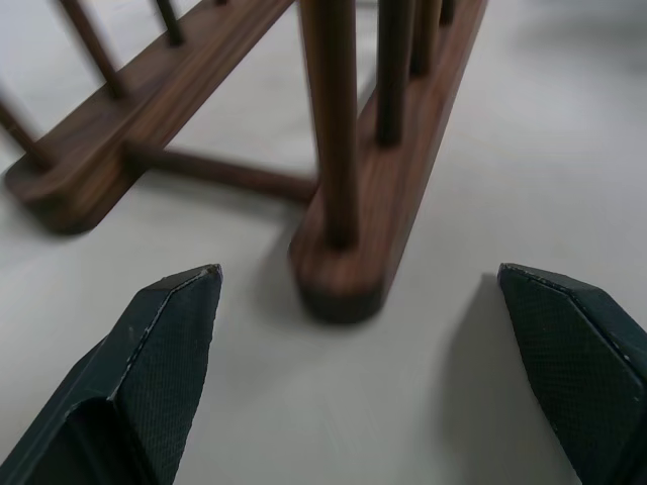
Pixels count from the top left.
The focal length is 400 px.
please estimate depth for the surface at (253,226)
Answer in a sentence. -> The surface at (253,226) is at a depth of 4.7 in.
Depth ordering question: the surface at (294,330) in front of the surface at (157,229) relative to the camera? Yes or no? -> yes
Give an estimate of the distance between the surface at (402,471) and the surface at (253,226). Answer in a sentence. -> The real-world distance between the surface at (402,471) and the surface at (253,226) is approximately 2.9 in.
Tell me: the surface at (322,182) or the surface at (54,251), which is nearer the camera? Answer in a sentence. -> From the camera's viewpoint, the closer of the surface at (322,182) and the surface at (54,251) is the surface at (322,182).
